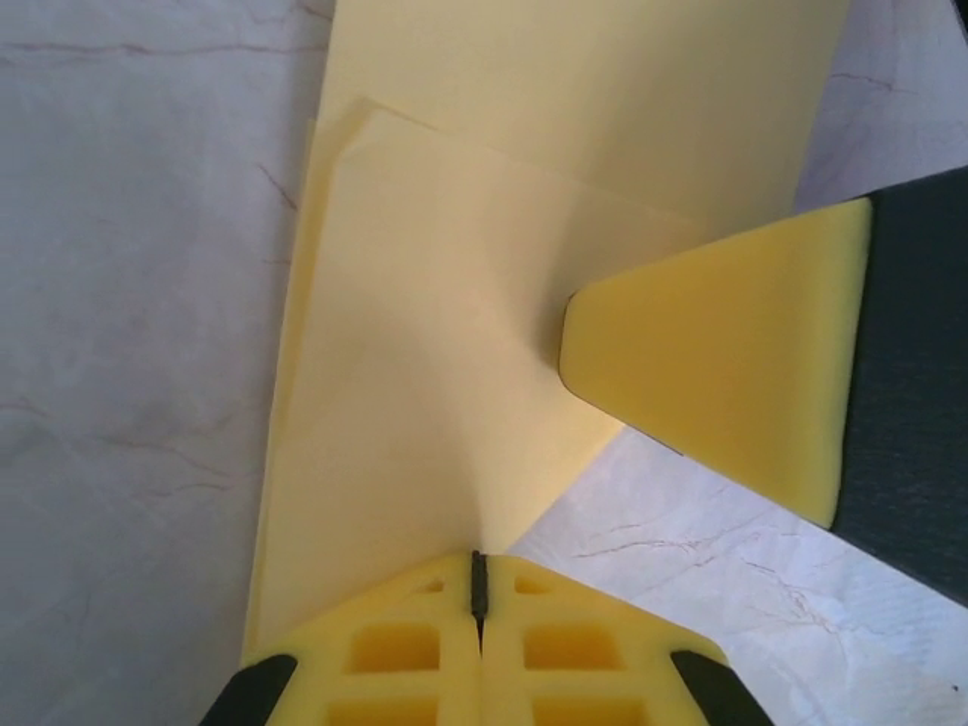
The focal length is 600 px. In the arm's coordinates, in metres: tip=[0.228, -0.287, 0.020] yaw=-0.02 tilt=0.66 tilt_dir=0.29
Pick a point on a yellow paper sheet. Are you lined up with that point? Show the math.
Yellow paper sheet: pixel (439, 431)
Where the gripper would land if it went straight down: (466, 578)
Offset right in the picture ≈ -0.005 m
Offset up in the picture ≈ 0.026 m
Picture right, in the arm's axes = (cos(yaw), sin(yaw)) = (cos(-0.02), sin(-0.02)) = (1.000, -0.020)
Picture up, in the arm's axes = (-sin(yaw), cos(yaw)) = (0.020, 1.000)
Move = offset right × picture right + offset up × picture up = -0.005 × (1.000, -0.020) + 0.026 × (0.020, 1.000) = (-0.004, 0.026) m
Goal = tip + move = (0.228, -0.287) + (-0.004, 0.026) = (0.224, -0.261) m
Distance to move = √((-0.004)² + 0.026²) = 0.026 m
Lined up (within 0.02 m)? 0.026 ≥ 0.02, so no
